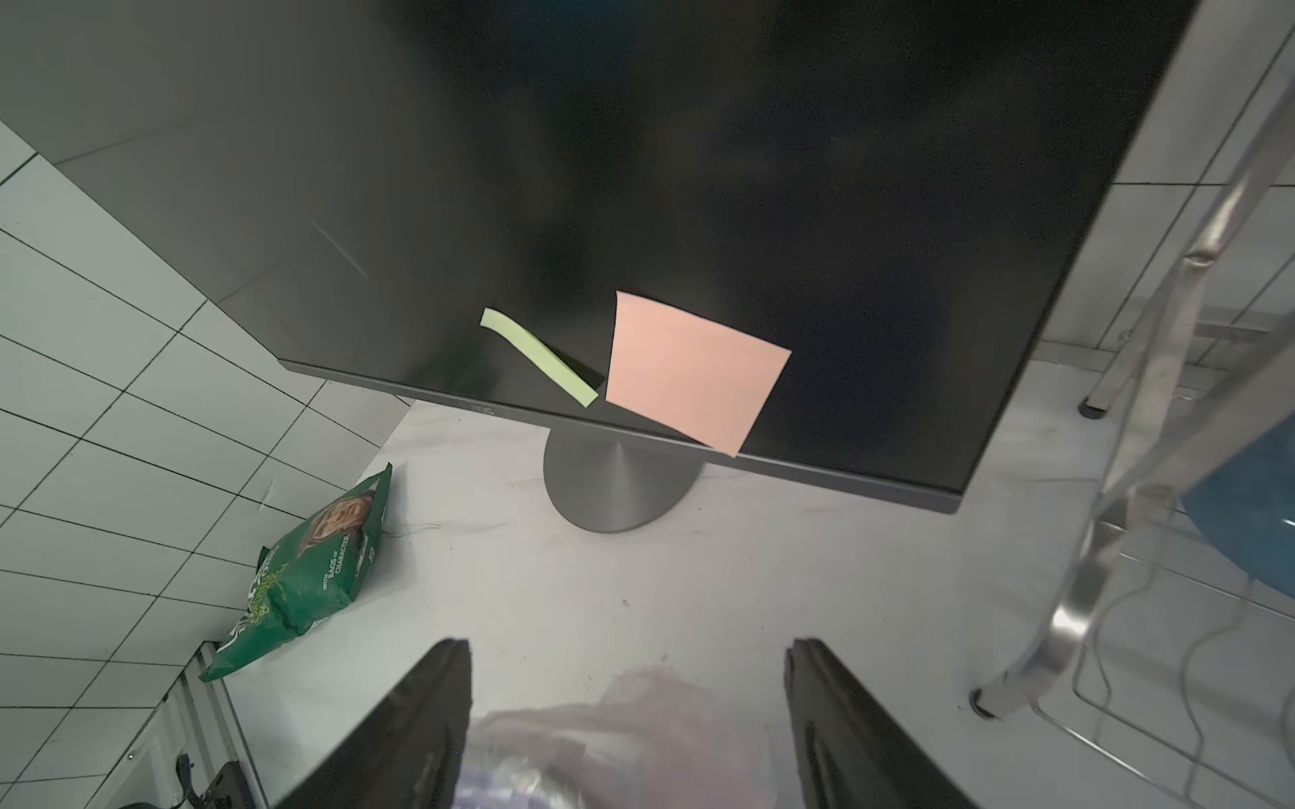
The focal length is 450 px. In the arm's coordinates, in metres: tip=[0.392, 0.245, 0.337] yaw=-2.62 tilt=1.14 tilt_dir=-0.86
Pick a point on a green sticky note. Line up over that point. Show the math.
Green sticky note: at (496, 321)
Going straight down, the gripper lands at: (796, 736)
Error right in the picture ≈ -0.100 m
Error up in the picture ≈ 0.171 m
Picture right, in the arm's axes = (cos(yaw), sin(yaw)) = (cos(-2.62), sin(-2.62)) = (-0.867, -0.498)
Picture up, in the arm's axes = (-sin(yaw), cos(yaw)) = (0.498, -0.867)
Move = error right * picture right + error up * picture up = -0.100 * (-0.867, -0.498) + 0.171 * (0.498, -0.867) = (0.172, -0.098) m
Goal = tip + move = (0.392, 0.245) + (0.172, -0.098) = (0.564, 0.147) m
Distance to move = sqrt(0.172^2 + (-0.098)^2) = 0.198 m
Lined up to begin with (within 0.02 m)? 0.198 >= 0.02, so no
